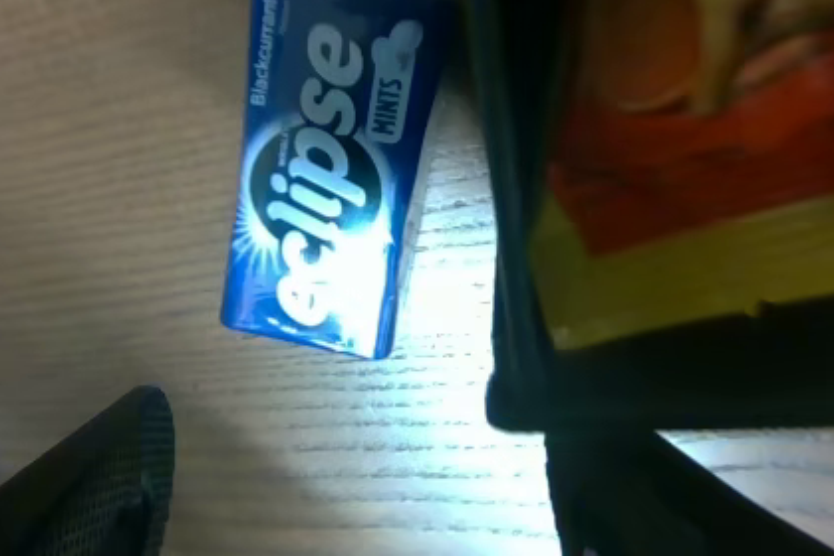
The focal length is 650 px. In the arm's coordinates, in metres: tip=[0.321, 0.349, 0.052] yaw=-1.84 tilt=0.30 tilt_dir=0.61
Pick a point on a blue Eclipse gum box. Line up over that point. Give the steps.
Blue Eclipse gum box: pixel (352, 38)
Going straight down, the gripper lands at: (405, 315)
Error right in the picture ≈ -0.010 m
Error up in the picture ≈ 0.056 m
Picture right, in the arm's axes = (cos(yaw), sin(yaw)) = (cos(-1.84), sin(-1.84)) = (-0.266, -0.964)
Picture up, in the arm's axes = (-sin(yaw), cos(yaw)) = (0.964, -0.266)
Move = error right · picture right + error up · picture up = -0.010 · (-0.266, -0.964) + 0.056 · (0.964, -0.266) = (0.057, -0.005) m
Goal = tip + move = (0.321, 0.349) + (0.057, -0.005) = (0.378, 0.344) m
Distance to move = √(0.057² + (-0.005)²) = 0.057 m
Lined up to begin with (within 0.02 m)? 0.057 ≥ 0.02, so no
